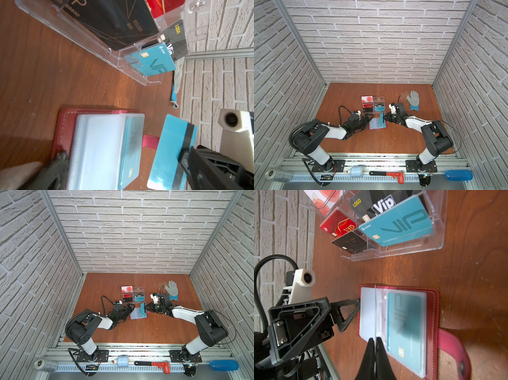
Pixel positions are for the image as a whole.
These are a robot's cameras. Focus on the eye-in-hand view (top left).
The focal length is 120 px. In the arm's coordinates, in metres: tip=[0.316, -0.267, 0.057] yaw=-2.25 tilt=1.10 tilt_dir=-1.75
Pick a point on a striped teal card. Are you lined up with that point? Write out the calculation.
Striped teal card: at (170, 151)
Spot straight below the gripper: (91, 144)
Error right in the picture ≈ 0.087 m
Error up in the picture ≈ -0.033 m
Picture right, in the arm's axes = (cos(yaw), sin(yaw)) = (cos(-2.25), sin(-2.25)) = (-0.628, -0.778)
Picture up, in the arm's axes = (-sin(yaw), cos(yaw)) = (0.778, -0.628)
Move = error right × picture right + error up × picture up = 0.087 × (-0.628, -0.778) + (-0.033) × (0.778, -0.628) = (-0.080, -0.047) m
New position = tip + move = (0.316, -0.267) + (-0.080, -0.047) = (0.236, -0.314) m
Distance to move = √((-0.080)² + (-0.047)²) = 0.093 m
Lined up (within 0.02 m)? 0.093 ≥ 0.02, so no
